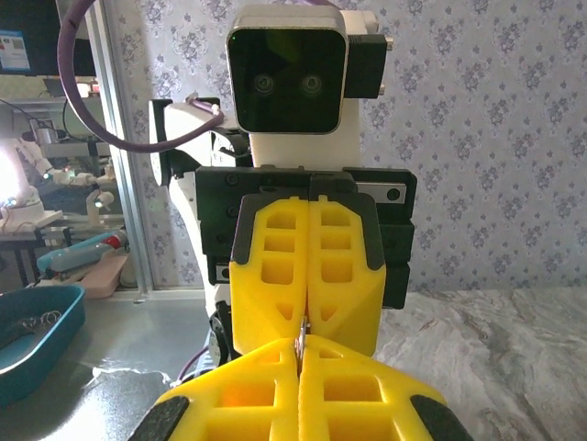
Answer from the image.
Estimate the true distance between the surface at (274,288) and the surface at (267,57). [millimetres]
I get 81 mm.
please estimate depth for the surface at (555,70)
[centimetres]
66.3 cm, roughly.
